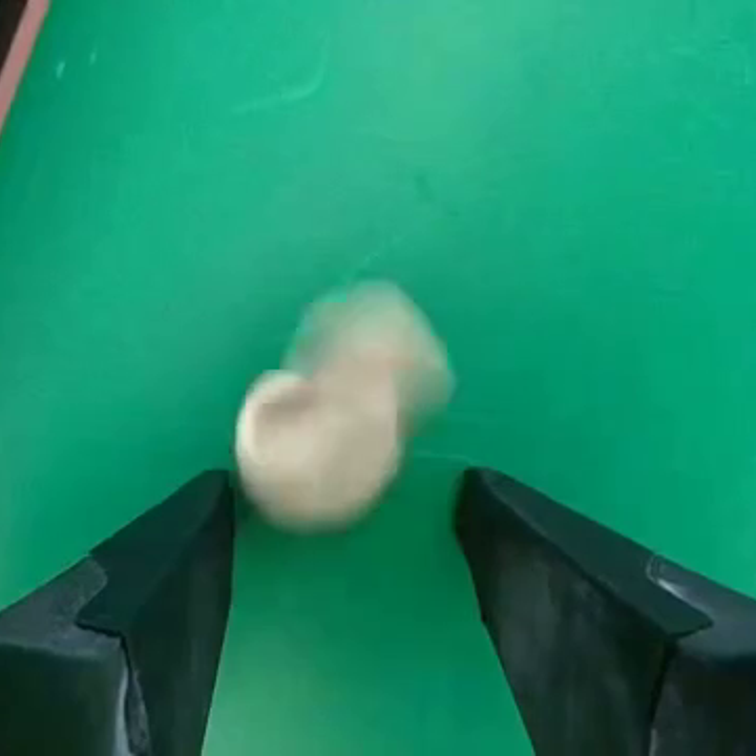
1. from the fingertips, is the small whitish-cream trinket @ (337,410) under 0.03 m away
yes
